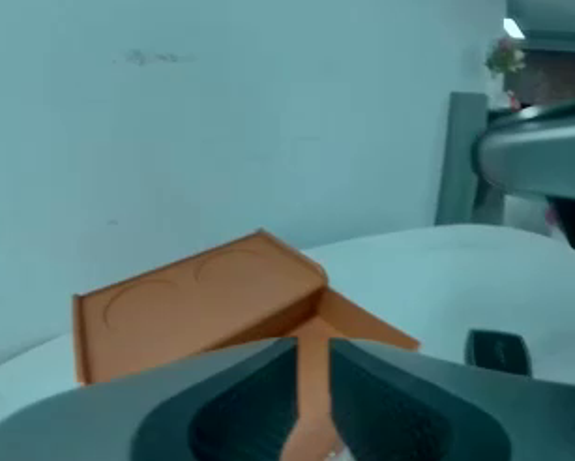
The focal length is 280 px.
(1) Which has the larger depth value, the surface at (233, 268) or the surface at (478, 90)? Tell me briefly.
Solution: Looks like the surface at (478, 90).
(2) How do the surface at (199, 49) and the surface at (280, 92) compare, which is closer to the camera? Tell me briefly.
Solution: That's the surface at (199, 49).
(3) Depth reading at the surface at (152, 62) in cm? Tell me briefly.
Solution: It's roughly 28.5 cm from the lens.
(4) Which is further into the scene, the surface at (339, 298) or the surface at (278, 15)? Tell me briefly.
Solution: Probably the surface at (278, 15).
(5) Distance of the surface at (278, 15) relative to the surface at (152, 62) in cm? Tell me briefly.
Solution: That's roughly 20.3 cm.
(6) Give the 3D distance separating the surface at (233, 268) and the surface at (280, 92). Use cm. Tell me briefly.
Solution: Approximately 27.6 cm.
